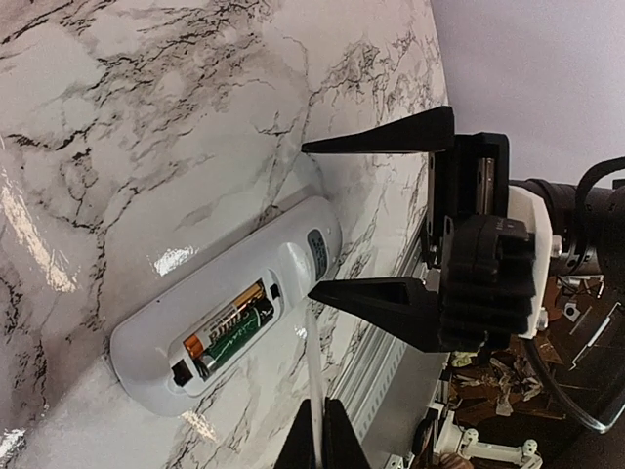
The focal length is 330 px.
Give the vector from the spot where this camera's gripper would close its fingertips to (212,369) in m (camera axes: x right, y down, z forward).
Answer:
(-0.042, -0.003, 0.024)

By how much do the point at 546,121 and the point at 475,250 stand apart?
60.1cm

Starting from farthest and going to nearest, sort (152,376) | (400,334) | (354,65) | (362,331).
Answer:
1. (362,331)
2. (354,65)
3. (400,334)
4. (152,376)

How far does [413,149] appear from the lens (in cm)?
14.4

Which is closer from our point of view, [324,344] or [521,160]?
[324,344]

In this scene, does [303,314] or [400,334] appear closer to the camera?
[400,334]

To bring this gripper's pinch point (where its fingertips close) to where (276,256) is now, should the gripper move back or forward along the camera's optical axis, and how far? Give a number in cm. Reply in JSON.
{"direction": "forward", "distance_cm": 5.3}

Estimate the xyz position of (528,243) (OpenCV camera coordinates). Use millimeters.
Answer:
(52, 1, 71)

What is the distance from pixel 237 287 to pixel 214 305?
14 millimetres

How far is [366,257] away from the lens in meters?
0.274

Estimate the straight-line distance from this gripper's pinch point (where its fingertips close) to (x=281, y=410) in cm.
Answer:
11.5

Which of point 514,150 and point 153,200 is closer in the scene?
point 153,200

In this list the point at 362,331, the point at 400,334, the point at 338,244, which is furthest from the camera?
the point at 362,331

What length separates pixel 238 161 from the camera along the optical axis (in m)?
0.146

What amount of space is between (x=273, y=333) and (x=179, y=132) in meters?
0.118

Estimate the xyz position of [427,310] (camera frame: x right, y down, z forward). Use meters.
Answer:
(0.058, 0.037, 0.168)

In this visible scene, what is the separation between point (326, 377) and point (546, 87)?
0.584 meters

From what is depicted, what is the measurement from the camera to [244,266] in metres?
0.134

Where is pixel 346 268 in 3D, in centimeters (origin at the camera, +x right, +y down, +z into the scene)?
(2.0, 2.0, 24.4)

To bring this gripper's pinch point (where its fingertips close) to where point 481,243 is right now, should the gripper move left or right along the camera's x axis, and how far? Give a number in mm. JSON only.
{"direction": "right", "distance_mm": 39}

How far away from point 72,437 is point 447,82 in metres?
0.659

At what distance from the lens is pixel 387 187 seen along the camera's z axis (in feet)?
0.977

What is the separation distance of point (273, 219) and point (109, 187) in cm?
8.3

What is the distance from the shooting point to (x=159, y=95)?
0.107 m

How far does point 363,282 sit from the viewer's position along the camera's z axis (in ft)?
0.651

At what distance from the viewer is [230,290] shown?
12.5 cm

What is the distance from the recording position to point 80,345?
0.292 feet
